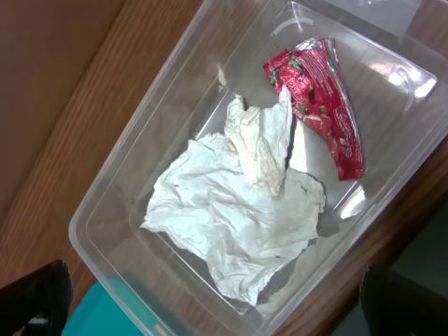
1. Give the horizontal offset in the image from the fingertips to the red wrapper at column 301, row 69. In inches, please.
Approximately 3.1 inches right.
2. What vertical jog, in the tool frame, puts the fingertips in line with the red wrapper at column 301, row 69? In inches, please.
It's 1.4 inches up.
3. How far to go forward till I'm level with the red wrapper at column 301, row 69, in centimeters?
It's 22.3 centimeters.
